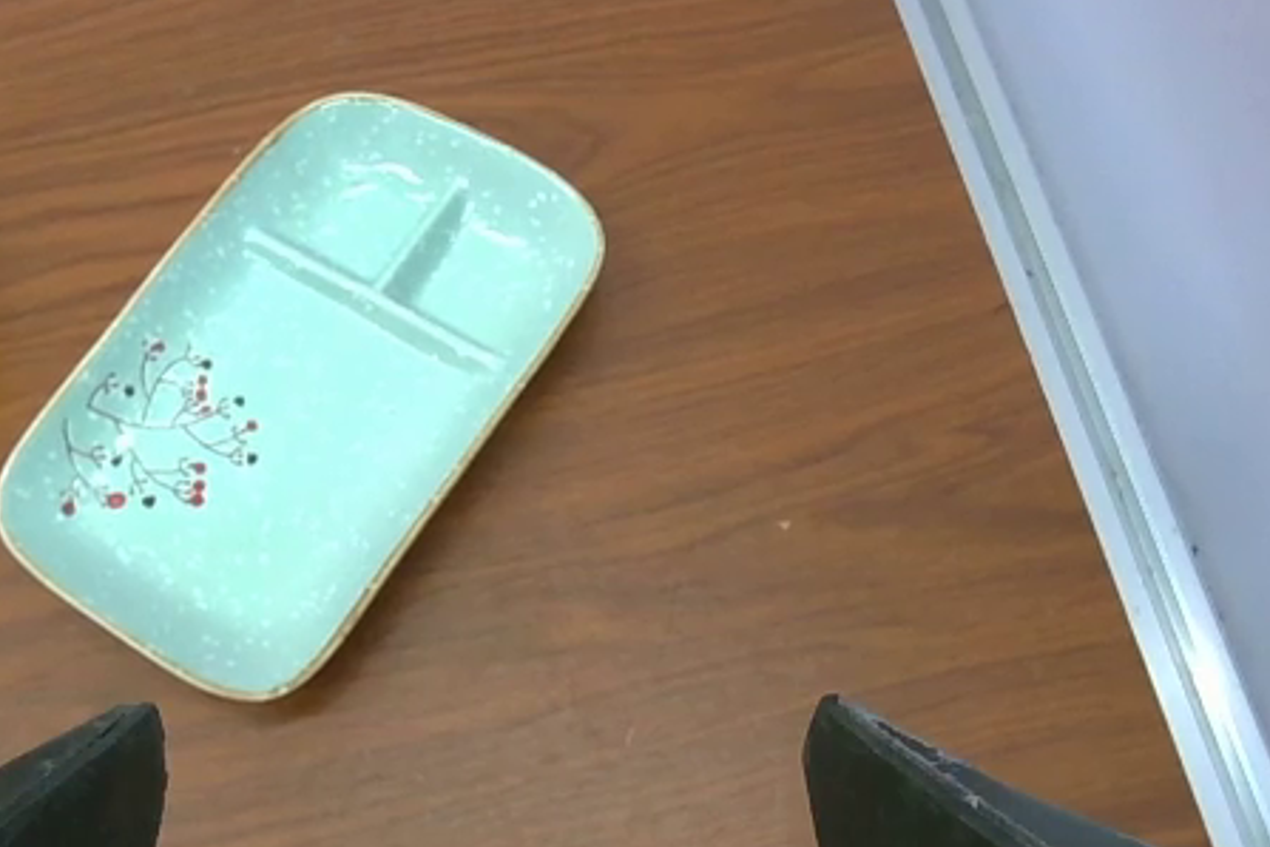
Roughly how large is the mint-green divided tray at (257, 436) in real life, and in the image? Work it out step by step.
Actual size ≈ 21.8 cm
Edges: (115, 632), (475, 131)
Size in pixels = sqrt((475 - 115)^2 + (632 - 131)^2) = 617 px
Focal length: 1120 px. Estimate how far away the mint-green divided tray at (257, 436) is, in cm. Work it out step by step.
Distance = focal length * actual size / size in pixels = 1120 * 21.8 / 617 = 39.6 cm
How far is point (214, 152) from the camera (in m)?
0.44
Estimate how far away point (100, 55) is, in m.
0.46
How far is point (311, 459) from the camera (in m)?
0.39
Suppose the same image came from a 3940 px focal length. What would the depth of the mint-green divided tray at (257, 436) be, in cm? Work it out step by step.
Distance = focal length * actual size / size in pixels = 3940 * 21.8 / 617 = 139.2 cm
